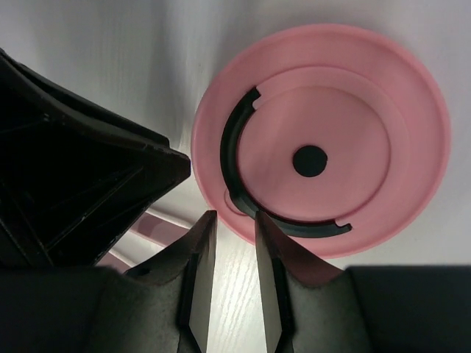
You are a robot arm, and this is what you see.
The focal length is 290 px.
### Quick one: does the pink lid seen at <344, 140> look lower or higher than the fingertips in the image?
Higher

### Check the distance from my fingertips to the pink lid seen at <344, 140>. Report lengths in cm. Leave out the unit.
6.7

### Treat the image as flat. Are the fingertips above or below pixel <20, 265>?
Above

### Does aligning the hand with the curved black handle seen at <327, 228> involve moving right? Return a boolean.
True

